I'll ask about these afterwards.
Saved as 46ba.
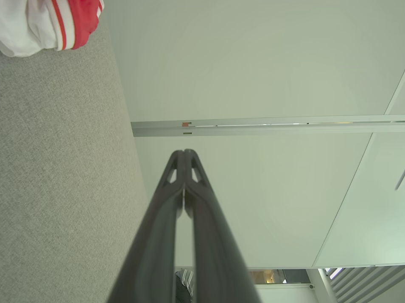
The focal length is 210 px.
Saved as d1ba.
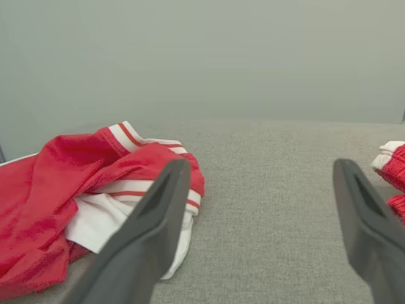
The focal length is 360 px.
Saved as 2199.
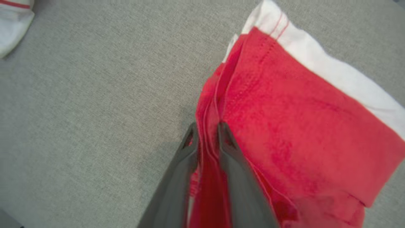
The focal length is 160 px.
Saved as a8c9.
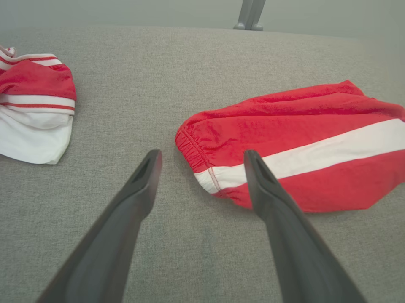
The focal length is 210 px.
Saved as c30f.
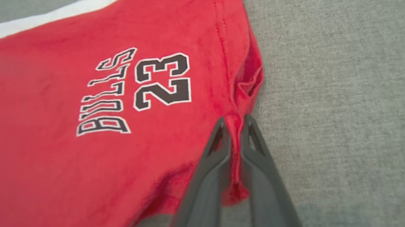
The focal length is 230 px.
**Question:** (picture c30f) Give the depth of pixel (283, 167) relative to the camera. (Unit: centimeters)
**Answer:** The scene depth at pixel (283, 167) is 10.2 centimetres.

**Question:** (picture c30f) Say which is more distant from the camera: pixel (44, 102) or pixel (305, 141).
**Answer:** Between pixel (44, 102) and pixel (305, 141), the greater distance from the camera belongs to pixel (44, 102).

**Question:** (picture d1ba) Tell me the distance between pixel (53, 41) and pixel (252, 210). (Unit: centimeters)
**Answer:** A string stretched from pixel (53, 41) to pixel (252, 210) would measure 65.4 centimetres.

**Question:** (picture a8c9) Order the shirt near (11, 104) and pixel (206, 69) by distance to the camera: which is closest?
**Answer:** Between the shirt near (11, 104) and pixel (206, 69), the one more in the foreground is the shirt near (11, 104).

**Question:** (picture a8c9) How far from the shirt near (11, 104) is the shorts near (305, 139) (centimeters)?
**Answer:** The Euclidean distance from the shorts near (305, 139) to the shirt near (11, 104) measures 30.5 centimetres.

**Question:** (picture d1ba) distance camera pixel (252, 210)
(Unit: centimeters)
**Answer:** The camera sees pixel (252, 210) at a depth of 30.9 centimetres.

